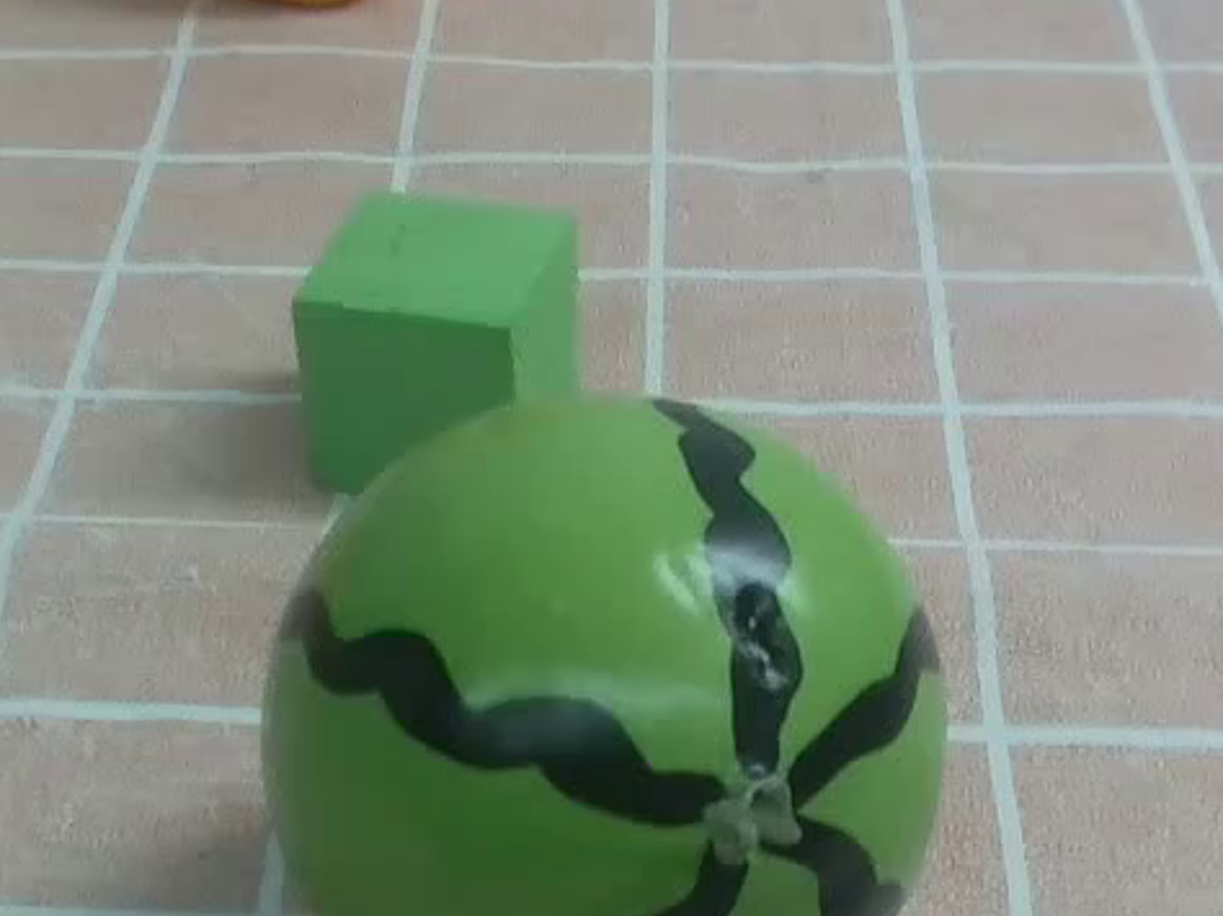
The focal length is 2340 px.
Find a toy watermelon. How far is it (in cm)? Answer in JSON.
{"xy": [602, 705], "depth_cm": 22.4}
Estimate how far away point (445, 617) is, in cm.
23.0
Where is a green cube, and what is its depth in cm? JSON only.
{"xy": [439, 298], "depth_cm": 33.7}
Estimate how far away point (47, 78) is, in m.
0.46
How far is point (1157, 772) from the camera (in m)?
0.31
